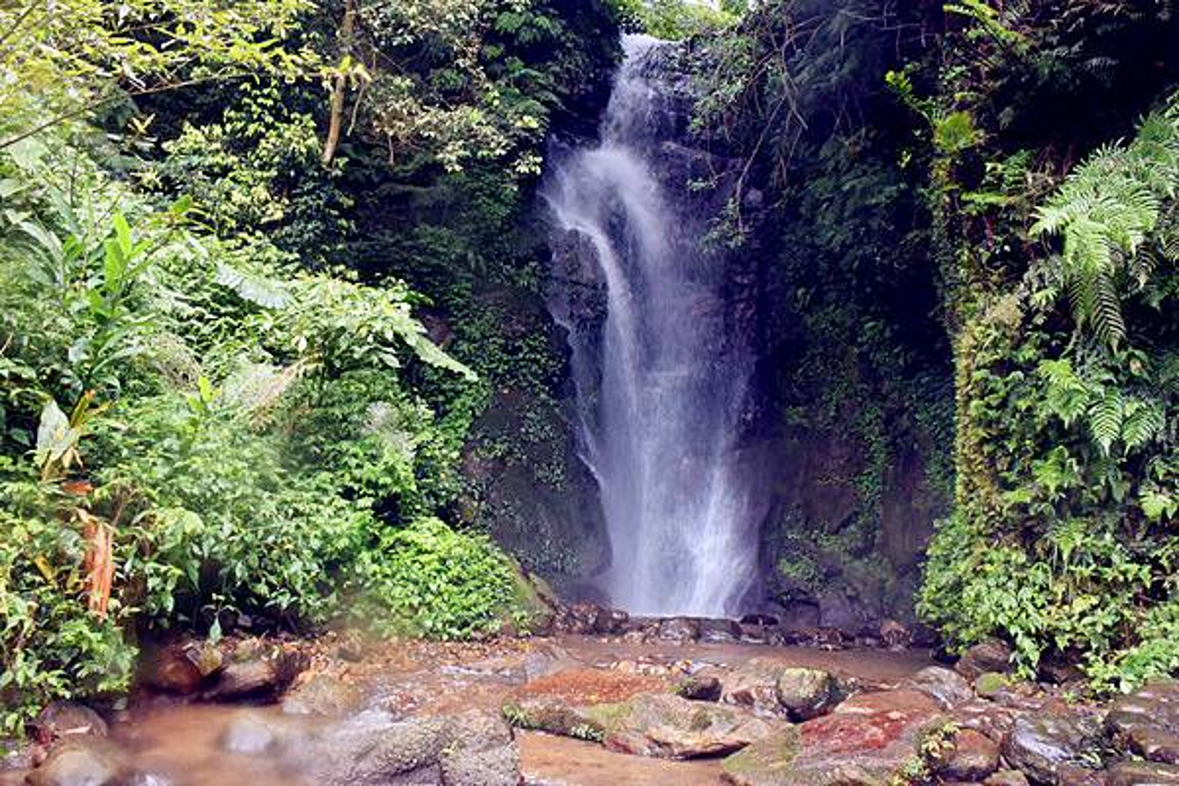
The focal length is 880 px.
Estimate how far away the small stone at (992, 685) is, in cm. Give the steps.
Opposite edges: (973, 684), (1010, 684)
Physical span ~ 28.1 cm
Apparent span = 1010 - 973 = 37 px
Distance from the camera = focal length * physical span / apparent span = 880 * 28.1 / 37 = 668.3 cm
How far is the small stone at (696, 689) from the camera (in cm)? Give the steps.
Opposite edges: (677, 685), (721, 689)
Physical span ~ 35.1 cm
Apparent span = sqrt((721 - 677)**2 + (689 - 685)**2) = 44 px
Distance from the camera = focal length * physical span / apparent span = 880 * 35.1 / 44 = 702.0 cm
